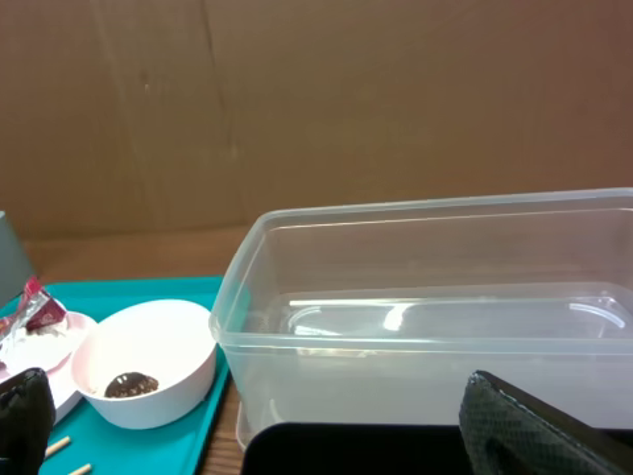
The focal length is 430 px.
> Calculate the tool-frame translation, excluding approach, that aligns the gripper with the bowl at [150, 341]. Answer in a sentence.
Aligning the claw with the bowl at [150, 341] in the tool frame takes 95 millimetres to the left and 175 millimetres down.
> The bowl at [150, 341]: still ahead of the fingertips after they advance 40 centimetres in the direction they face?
no
